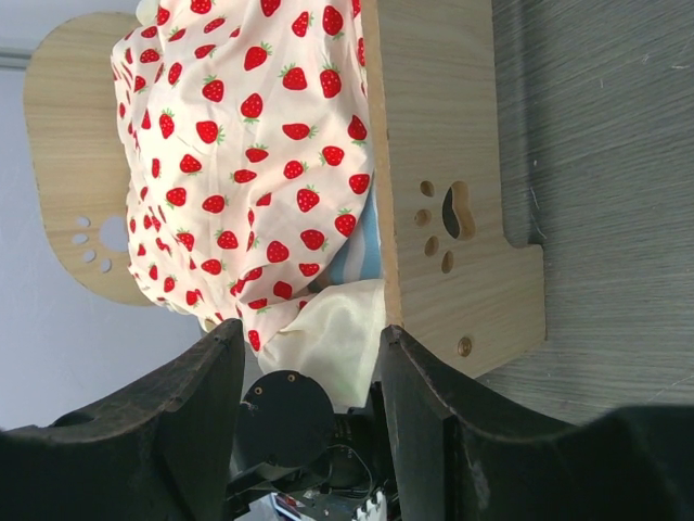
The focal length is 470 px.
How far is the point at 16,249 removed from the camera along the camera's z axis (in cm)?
78.4

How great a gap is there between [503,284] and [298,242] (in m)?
0.141

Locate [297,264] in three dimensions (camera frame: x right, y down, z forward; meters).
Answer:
(-0.036, 0.003, 0.337)

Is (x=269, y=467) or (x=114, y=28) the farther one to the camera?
(x=114, y=28)

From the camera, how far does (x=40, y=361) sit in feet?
2.606

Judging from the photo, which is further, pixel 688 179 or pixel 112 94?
pixel 112 94

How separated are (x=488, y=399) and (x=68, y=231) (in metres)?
0.570

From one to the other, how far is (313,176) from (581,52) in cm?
19.0

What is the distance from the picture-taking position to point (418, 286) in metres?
0.261

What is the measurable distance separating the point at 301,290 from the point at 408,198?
0.439ft

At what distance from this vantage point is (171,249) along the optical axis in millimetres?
450

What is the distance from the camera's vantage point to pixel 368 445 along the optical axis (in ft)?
1.122

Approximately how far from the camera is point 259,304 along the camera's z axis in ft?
1.080

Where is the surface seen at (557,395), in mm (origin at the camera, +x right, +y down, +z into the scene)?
(158, 101, 358)

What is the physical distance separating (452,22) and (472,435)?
0.264m

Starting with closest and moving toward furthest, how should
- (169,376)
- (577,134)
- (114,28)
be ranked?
(169,376), (577,134), (114,28)

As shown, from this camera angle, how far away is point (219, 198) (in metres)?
0.349

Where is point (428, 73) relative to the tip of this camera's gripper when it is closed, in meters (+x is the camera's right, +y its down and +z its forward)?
(0.056, -0.121, 0.109)

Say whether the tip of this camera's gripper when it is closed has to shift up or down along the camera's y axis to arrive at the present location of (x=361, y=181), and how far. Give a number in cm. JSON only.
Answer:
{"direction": "up", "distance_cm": 7.3}

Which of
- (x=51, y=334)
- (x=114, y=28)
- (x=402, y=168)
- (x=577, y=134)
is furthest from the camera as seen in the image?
(x=51, y=334)

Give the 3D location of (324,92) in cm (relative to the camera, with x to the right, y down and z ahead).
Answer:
(-1.4, -10.5, 29.5)

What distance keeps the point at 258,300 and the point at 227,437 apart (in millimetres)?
216

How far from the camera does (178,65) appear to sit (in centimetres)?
32.1

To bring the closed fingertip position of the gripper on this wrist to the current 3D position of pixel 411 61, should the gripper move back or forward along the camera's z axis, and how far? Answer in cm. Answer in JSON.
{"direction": "forward", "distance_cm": 10.0}

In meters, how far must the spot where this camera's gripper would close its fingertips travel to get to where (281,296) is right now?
0.199

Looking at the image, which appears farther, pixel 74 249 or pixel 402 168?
pixel 74 249

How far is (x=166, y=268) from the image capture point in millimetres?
482
